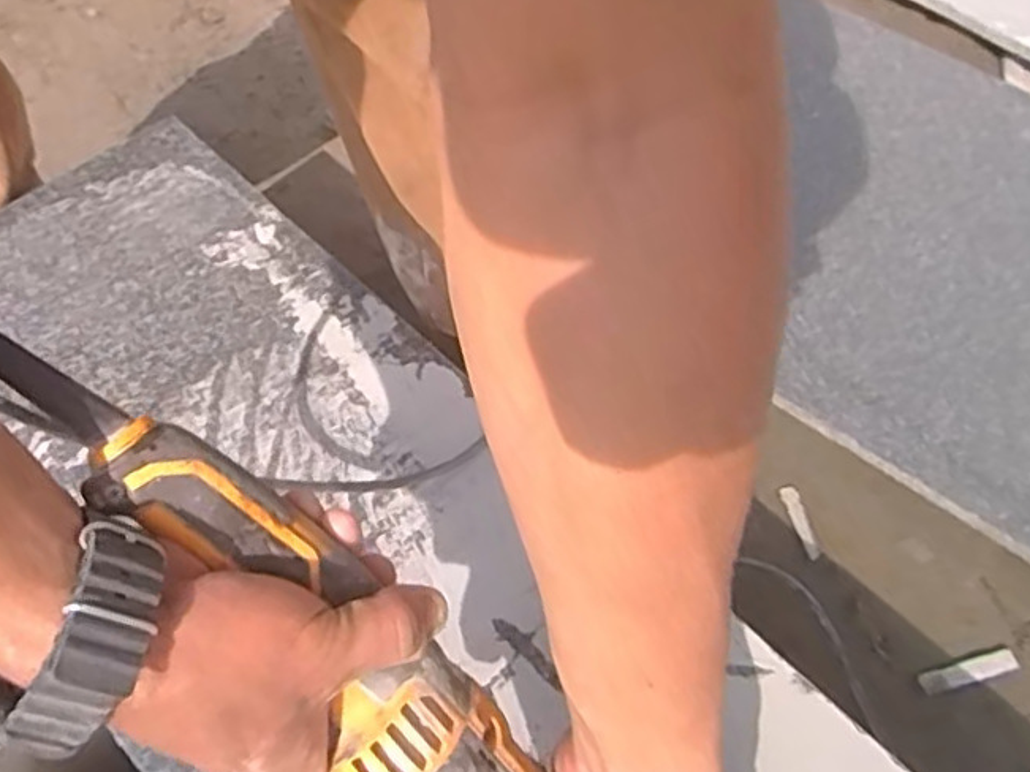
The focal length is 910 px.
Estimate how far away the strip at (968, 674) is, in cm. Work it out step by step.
Edges: (919, 685), (1016, 656)
True size ≈ 7.6 cm
Apparent size = √((1016 - 919)² + (685 - 656)²) = 101 px
Depth = focal length × true size / apparent size = 910 × 7.6 / 101 = 68.5 cm
